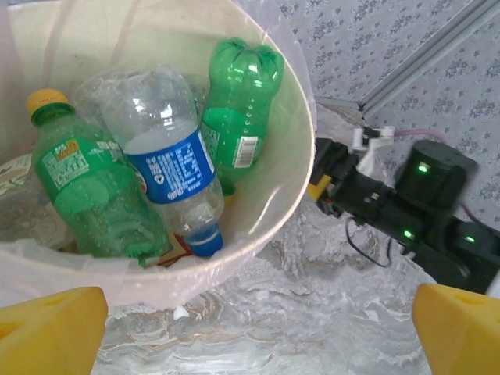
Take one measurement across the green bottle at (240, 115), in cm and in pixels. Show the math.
True size: about 5.7 cm
Edge pixels: (205, 106), (267, 123)
Size in pixels = sqrt((267 - 205)^2 + (123 - 106)^2) = 64 px
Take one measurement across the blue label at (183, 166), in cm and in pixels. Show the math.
True size: about 4.8 cm
Edge pixels: (144, 180), (208, 158)
Size in pixels = sqrt((208 - 144)^2 + (180 - 158)^2) = 68 px
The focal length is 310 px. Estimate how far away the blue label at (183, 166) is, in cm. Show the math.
Depth = focal length * true size / size in pixels = 310 * 4.8 / 68 = 21.9 cm
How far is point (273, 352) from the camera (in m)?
0.456
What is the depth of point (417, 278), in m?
0.672
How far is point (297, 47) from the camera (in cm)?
27.0
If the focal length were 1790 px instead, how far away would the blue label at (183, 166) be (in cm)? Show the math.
Depth = focal length * true size / size in pixels = 1790 * 4.8 / 68 = 126.4 cm
